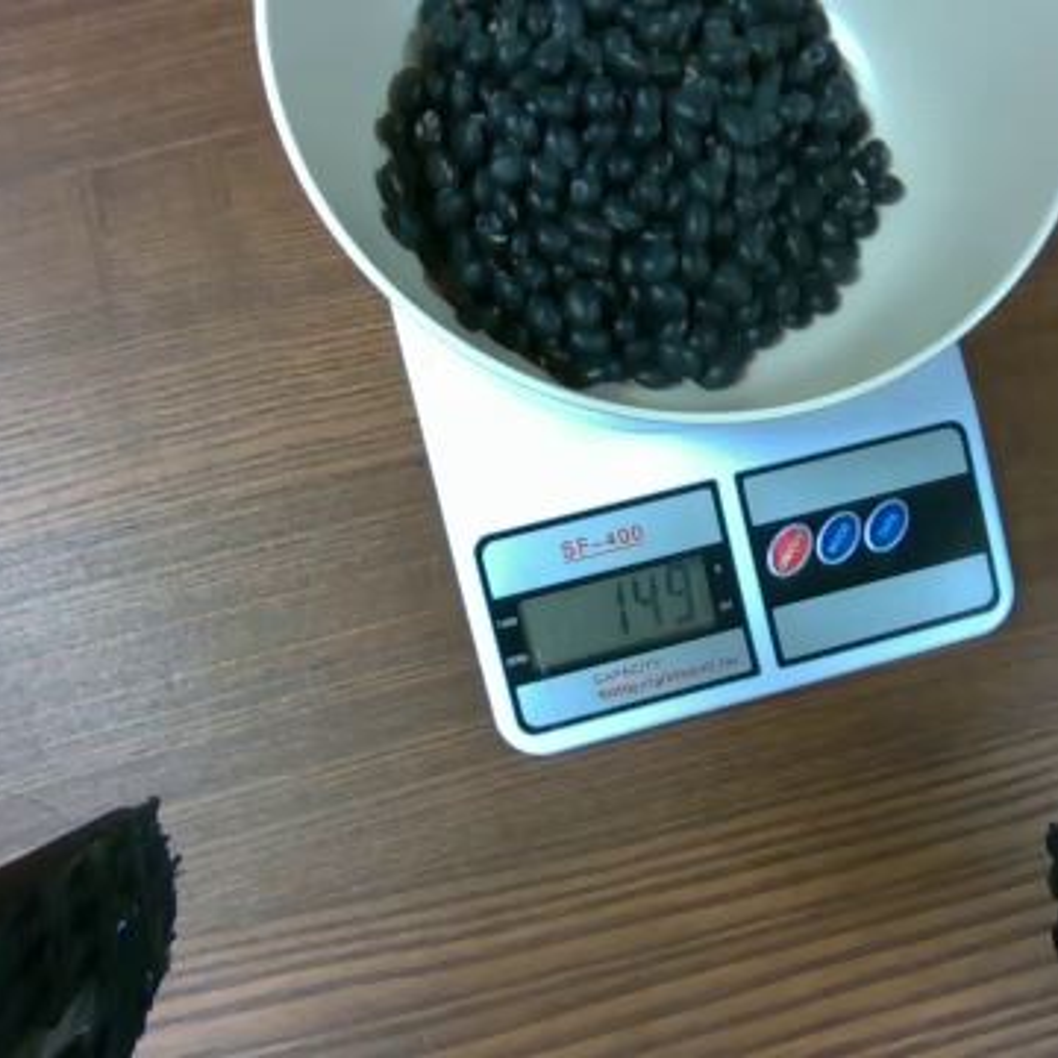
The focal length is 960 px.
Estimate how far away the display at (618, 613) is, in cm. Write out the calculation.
True size ≈ 5.2 cm
Edge pixels: (526, 640), (710, 588)
Apparent size = √((710 − 526)² + (640 − 588)²) = 191 px
Depth = focal length × true size / apparent size = 960 × 5.2 / 191 = 26.1 cm
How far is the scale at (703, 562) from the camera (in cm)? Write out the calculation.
True size ≈ 15.0 cm
Edge pixels: (452, 541), (974, 413)
Apparent size = √((974 − 452)² + (541 − 413)²) = 537 px
Depth = focal length × true size / apparent size = 960 × 15.0 / 537 = 26.8 cm
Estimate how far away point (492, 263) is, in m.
0.23
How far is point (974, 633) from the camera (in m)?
0.27
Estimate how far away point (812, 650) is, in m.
0.27
